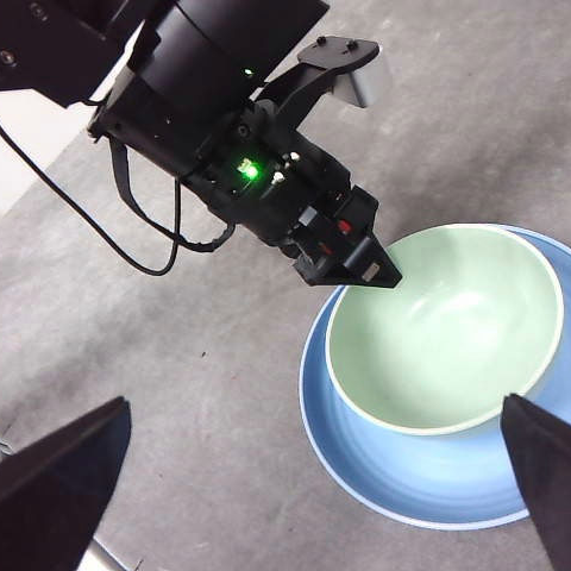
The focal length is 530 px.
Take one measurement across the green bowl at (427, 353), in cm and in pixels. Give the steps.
Real span ≈ 13.6 cm
Edge pixels: (360, 413), (534, 248)
Span in pixels = √((534 - 360)² + (413 - 248)²) = 240 px
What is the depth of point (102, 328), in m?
0.52
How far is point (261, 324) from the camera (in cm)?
44.0
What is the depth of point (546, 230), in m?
0.38
